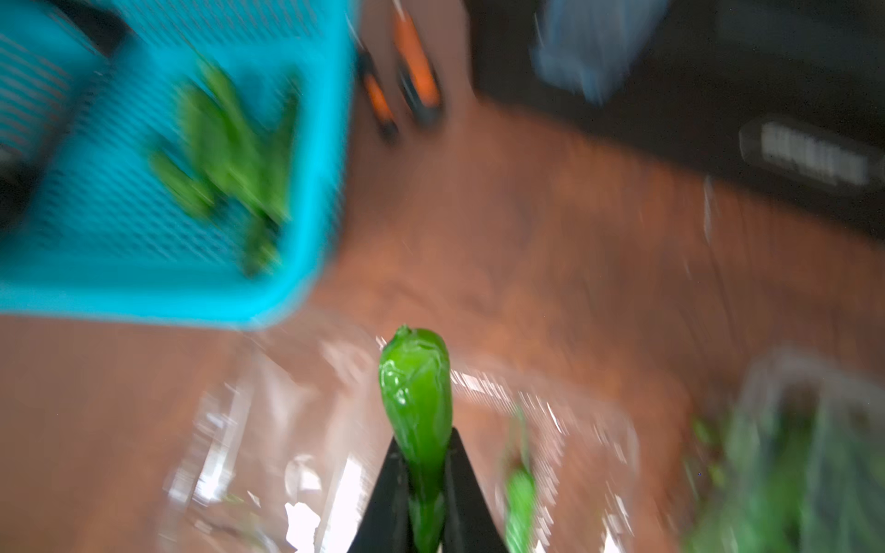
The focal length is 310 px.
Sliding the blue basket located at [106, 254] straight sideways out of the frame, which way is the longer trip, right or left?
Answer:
right
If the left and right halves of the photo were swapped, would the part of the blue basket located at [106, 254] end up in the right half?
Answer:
yes
